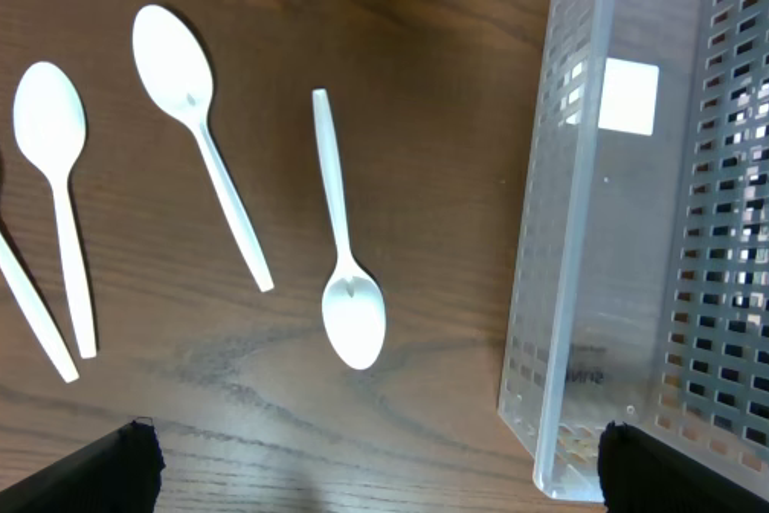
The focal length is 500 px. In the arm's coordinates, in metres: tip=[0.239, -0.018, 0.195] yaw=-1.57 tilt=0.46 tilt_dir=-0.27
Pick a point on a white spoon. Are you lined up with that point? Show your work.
White spoon: at (351, 295)
Spot straight below the gripper: (327, 327)
Offset right in the image ≈ 0.014 m
Offset up in the image ≈ 0.020 m
Image right, in the arm's axes = (cos(yaw), sin(yaw)) = (cos(-1.57), sin(-1.57)) = (0.001, -1.000)
Image up, in the arm's axes = (-sin(yaw), cos(yaw)) = (1.000, 0.001)
Move = offset right × image right + offset up × image up = 0.014 × (0.001, -1.000) + 0.020 × (1.000, 0.001) = (0.020, -0.014) m
Target = tip + move = (0.239, -0.018) + (0.020, -0.014) = (0.259, -0.032) m
Distance to move = √(0.020² + (-0.014)²) = 0.024 m
Lined up (within 0.02 m)? 0.024 ≥ 0.02, so no
